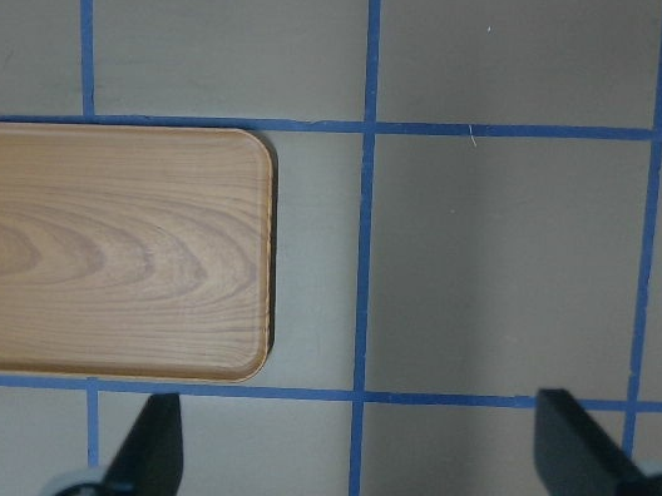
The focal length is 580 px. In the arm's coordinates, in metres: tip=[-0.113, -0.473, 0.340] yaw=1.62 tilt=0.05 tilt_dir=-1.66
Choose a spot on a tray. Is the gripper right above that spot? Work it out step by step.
Tray: at (89, 251)
Going straight down, the gripper lands at: (342, 223)
Offset right in the image ≈ -0.224 m
Offset up in the image ≈ -0.023 m
Image right, in the arm's axes = (cos(yaw), sin(yaw)) = (cos(1.62), sin(1.62)) = (-0.049, 0.999)
Image up, in the arm's axes = (-sin(yaw), cos(yaw)) = (-0.999, -0.049)
Move = offset right * image right + offset up * image up = -0.224 * (-0.049, 0.999) + (-0.023) * (-0.999, -0.049) = (0.034, -0.223) m
Goal = tip + move = (-0.113, -0.473) + (0.034, -0.223) = (-0.079, -0.696) m
Distance to move = sqrt(0.034^2 + (-0.223)^2) = 0.226 m
Lined up (within 0.02 m)? 0.226 >= 0.02, so no
